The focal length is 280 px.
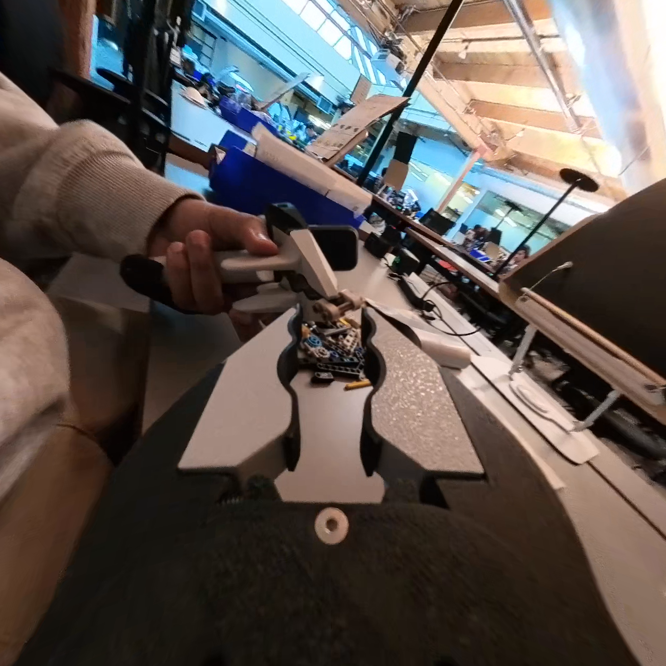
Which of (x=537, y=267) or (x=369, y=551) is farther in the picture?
(x=537, y=267)

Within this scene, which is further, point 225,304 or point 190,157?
point 190,157

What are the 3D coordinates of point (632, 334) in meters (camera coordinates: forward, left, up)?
(0.374, -0.400, -0.003)

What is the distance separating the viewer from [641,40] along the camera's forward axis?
2.37 metres

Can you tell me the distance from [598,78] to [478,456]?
14.360 ft

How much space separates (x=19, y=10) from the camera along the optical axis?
66.4 cm

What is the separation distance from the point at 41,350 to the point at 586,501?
53.1 centimetres

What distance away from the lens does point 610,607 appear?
0.23 m

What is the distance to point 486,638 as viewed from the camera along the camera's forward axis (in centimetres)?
3.9

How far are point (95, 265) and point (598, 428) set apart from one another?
2.74 metres

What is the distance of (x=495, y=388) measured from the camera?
490 mm

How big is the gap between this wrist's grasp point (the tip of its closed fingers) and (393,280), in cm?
61.4

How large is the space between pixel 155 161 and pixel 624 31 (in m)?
3.84

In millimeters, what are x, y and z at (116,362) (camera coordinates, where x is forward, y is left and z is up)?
(204, 158, -21)

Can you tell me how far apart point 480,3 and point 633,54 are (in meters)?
2.87

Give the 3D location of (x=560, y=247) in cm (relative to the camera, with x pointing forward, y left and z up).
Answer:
(48.7, -39.6, 15.0)

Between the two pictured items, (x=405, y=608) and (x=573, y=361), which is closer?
(x=405, y=608)

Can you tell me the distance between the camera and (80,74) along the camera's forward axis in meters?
1.26

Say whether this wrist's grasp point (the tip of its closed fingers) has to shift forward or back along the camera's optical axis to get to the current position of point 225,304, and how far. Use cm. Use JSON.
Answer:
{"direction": "forward", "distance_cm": 6.6}

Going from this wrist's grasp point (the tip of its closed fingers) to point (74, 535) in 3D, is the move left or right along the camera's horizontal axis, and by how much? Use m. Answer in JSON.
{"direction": "left", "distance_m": 0.109}

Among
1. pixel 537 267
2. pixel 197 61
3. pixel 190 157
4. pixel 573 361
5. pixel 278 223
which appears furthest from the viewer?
pixel 197 61

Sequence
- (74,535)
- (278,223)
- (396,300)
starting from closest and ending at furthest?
(74,535)
(278,223)
(396,300)

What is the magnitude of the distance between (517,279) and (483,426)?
1.744 ft

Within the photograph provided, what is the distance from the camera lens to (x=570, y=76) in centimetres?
374.8

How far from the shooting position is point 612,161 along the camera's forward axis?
4354 millimetres

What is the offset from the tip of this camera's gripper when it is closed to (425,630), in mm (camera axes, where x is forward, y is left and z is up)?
(-114, -13, -56)

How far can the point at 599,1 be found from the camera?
2151mm
